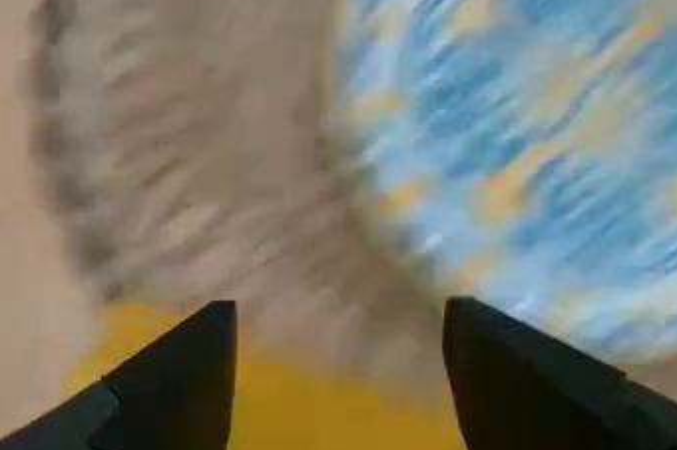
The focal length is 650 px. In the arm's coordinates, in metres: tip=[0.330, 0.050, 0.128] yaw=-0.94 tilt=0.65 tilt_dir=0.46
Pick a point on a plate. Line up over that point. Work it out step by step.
Plate: at (594, 120)
Spot straight below the gripper: (273, 373)
Offset right in the picture ~ 0.134 m
Offset up in the picture ~ 0.103 m
Picture right, in the arm's axes = (cos(yaw), sin(yaw)) = (cos(-0.94), sin(-0.94)) = (0.590, -0.808)
Picture up, in the arm's axes = (-sin(yaw), cos(yaw)) = (0.808, 0.590)
Move = offset right * picture right + offset up * picture up = 0.134 * (0.590, -0.808) + 0.103 * (0.808, 0.590) = (0.162, -0.048) m
New position = tip + move = (0.330, 0.050) + (0.162, -0.048) = (0.492, 0.002) m
Length of the move = sqrt(0.162**2 + (-0.048)**2) = 0.169 m
Lined up before moving (within 0.02 m)? 0.169 >= 0.02, so no
